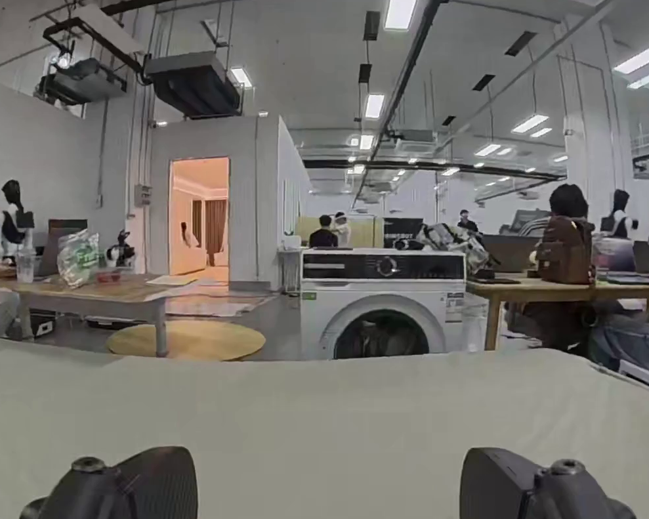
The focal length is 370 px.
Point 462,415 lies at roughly 60 cm from the camera.
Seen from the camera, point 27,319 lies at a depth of 136 cm.
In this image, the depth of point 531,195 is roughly 722 cm.
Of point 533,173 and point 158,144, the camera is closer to point 158,144.
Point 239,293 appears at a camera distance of 596 cm.
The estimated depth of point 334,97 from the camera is 797 cm.
